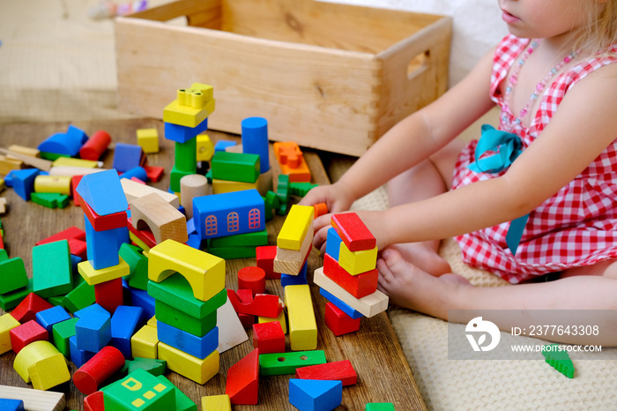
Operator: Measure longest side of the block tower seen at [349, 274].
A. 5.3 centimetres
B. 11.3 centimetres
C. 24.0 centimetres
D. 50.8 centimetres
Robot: B
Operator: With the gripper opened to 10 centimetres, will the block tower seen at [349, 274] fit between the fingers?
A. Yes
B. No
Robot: A
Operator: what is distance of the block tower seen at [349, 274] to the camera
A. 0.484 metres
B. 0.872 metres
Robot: B
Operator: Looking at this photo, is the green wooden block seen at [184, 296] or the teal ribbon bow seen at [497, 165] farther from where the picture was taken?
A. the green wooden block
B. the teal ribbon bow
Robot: B
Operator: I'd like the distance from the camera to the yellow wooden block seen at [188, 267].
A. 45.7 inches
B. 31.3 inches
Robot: B
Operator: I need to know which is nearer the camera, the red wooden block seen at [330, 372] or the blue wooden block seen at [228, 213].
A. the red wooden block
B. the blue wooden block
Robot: A
